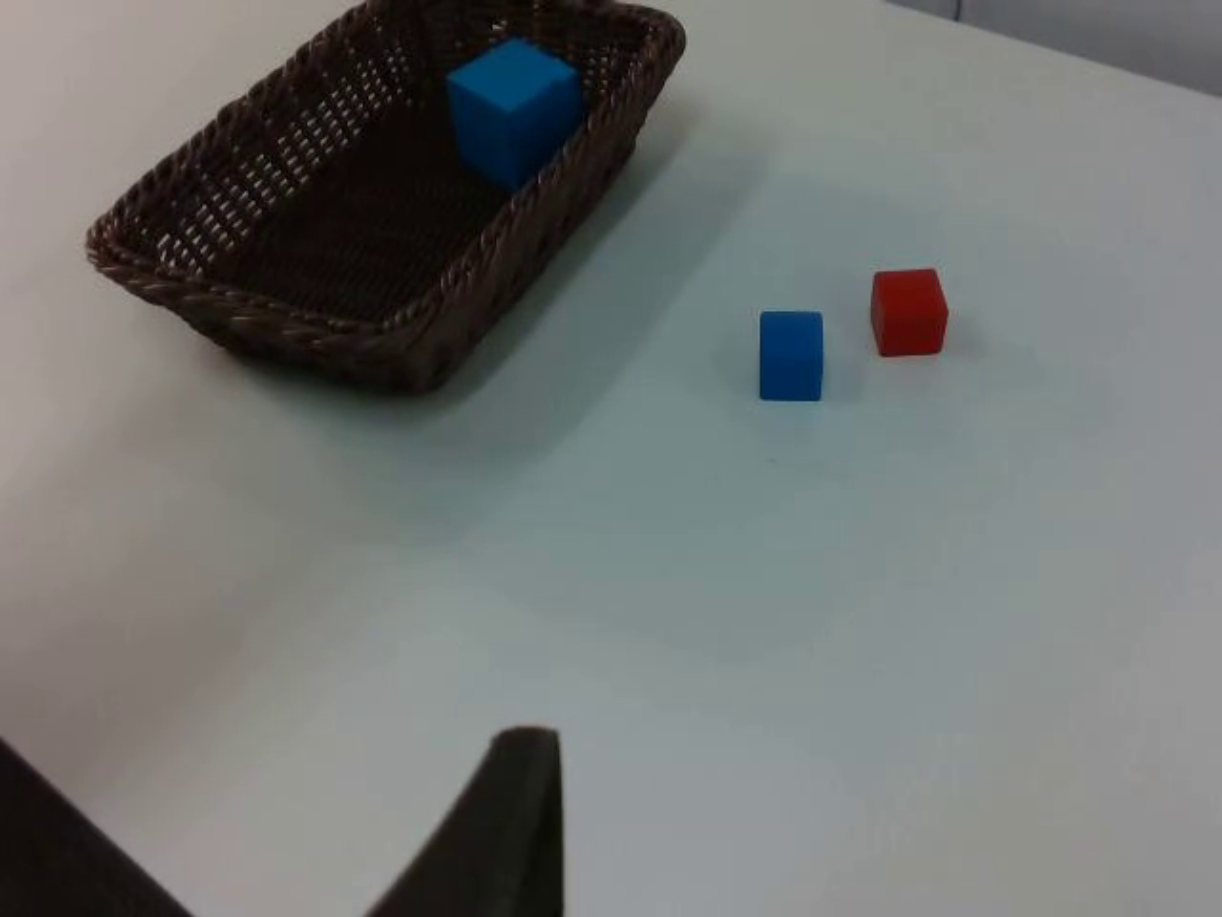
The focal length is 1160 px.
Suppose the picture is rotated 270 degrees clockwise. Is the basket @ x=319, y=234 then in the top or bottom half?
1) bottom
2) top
1) bottom
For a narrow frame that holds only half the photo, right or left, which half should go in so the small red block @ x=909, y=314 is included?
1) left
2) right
2) right
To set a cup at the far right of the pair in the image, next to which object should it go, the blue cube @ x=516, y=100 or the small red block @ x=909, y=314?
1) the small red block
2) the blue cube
1) the small red block
